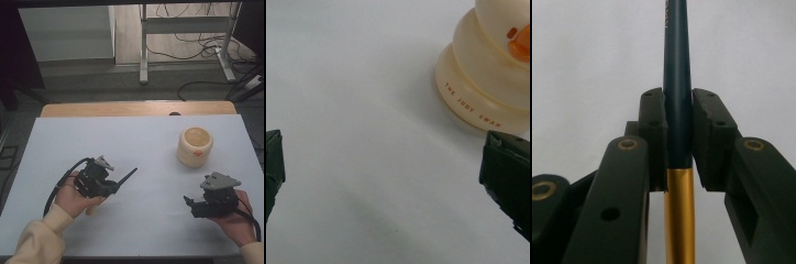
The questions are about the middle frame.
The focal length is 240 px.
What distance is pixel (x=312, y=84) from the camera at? Estimated at 19.2 centimetres.
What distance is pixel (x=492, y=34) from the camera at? Estimated at 15.9 centimetres.
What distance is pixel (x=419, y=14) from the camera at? Estimated at 28.7 centimetres.
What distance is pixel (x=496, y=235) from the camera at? Estimated at 17.2 centimetres.
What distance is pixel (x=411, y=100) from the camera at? Estimated at 21.3 centimetres.
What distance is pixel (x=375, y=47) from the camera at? Estimated at 23.6 centimetres.
